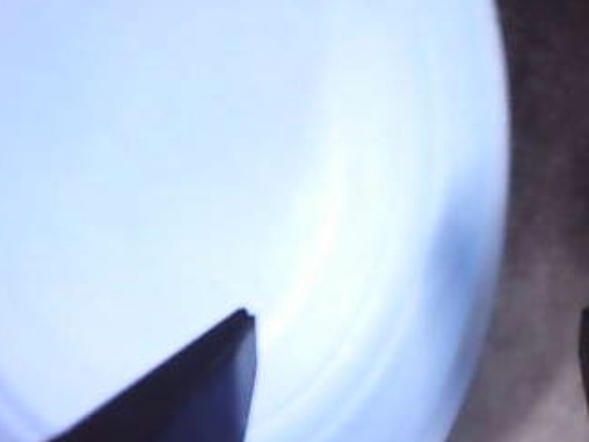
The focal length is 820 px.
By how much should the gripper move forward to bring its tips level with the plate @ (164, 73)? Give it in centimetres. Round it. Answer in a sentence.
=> The gripper's remaining advance to be level with the plate @ (164, 73) is 7 cm.
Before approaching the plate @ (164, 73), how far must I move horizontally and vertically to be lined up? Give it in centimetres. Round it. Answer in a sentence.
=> The horizontal and vertical correction to target the plate @ (164, 73) is 5 cm left and 2 cm up.
